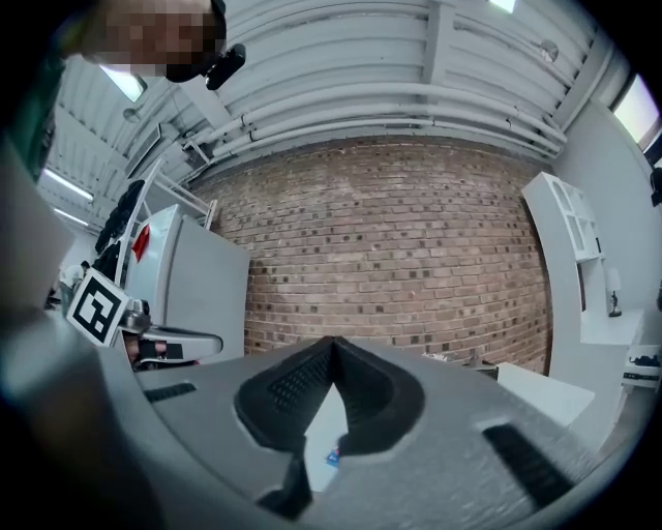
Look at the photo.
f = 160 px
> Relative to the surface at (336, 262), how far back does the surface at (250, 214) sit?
roughly 0.227 meters
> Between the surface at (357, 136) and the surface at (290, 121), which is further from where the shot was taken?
the surface at (357, 136)
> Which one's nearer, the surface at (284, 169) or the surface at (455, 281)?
the surface at (455, 281)
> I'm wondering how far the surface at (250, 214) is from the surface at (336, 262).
roughly 0.793 meters
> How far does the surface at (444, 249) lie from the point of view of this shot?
roughly 0.787 meters
